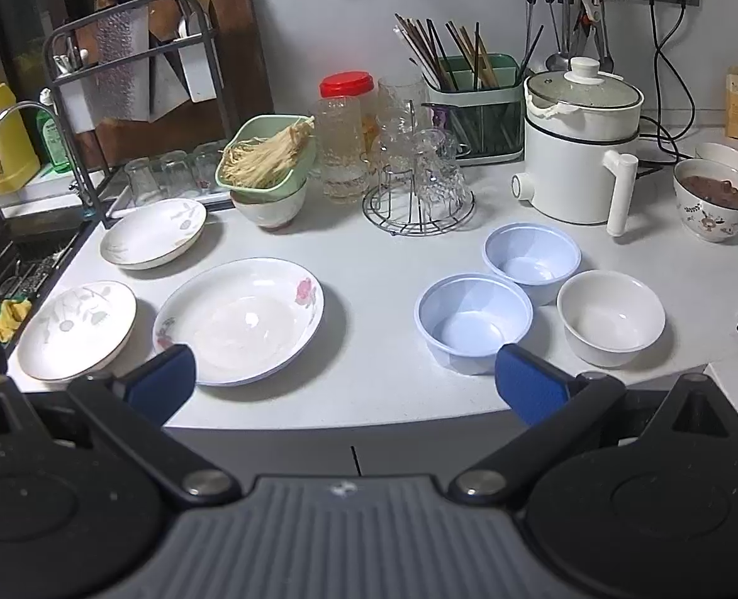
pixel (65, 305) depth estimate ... 21.9 inches.
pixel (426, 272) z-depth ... 22.8 inches.
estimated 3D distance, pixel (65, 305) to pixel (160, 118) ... 14.9 inches.
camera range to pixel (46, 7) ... 27.9 inches.
